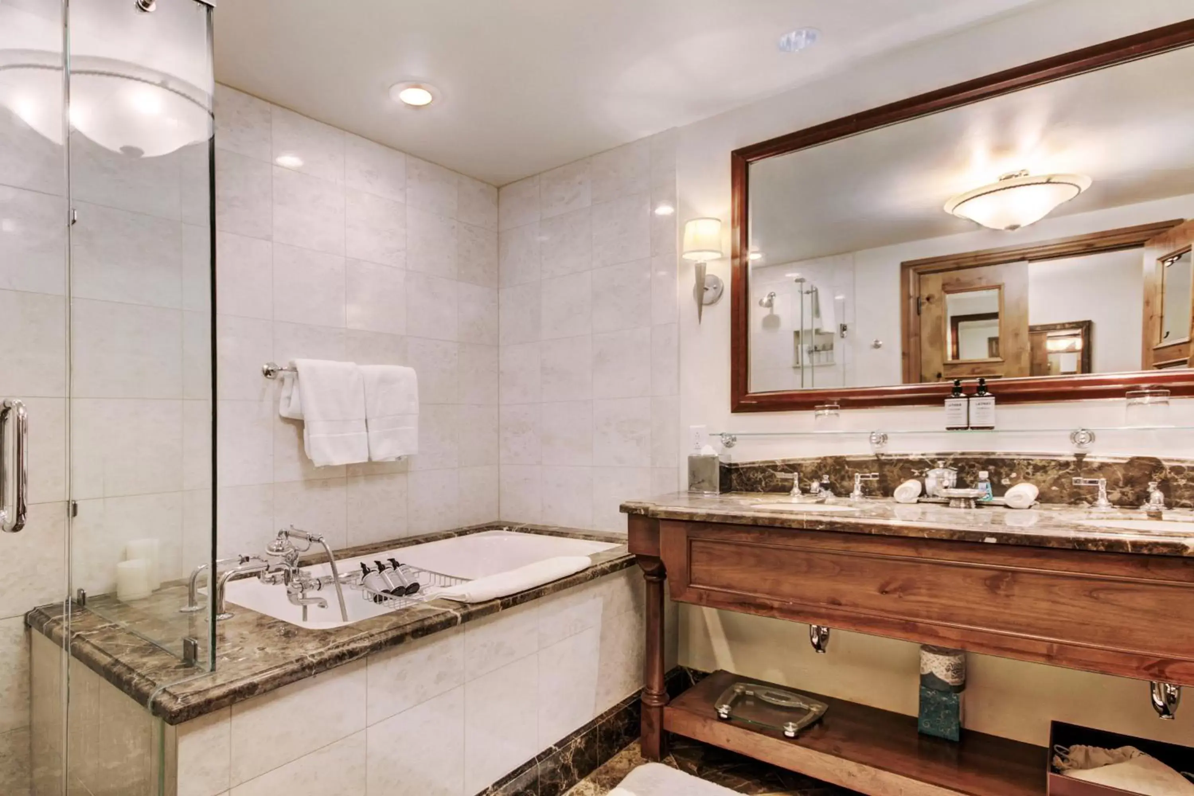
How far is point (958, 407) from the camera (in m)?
1.893
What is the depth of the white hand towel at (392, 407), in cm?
255.3
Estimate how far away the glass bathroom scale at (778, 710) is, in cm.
205.5
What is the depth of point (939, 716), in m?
1.854
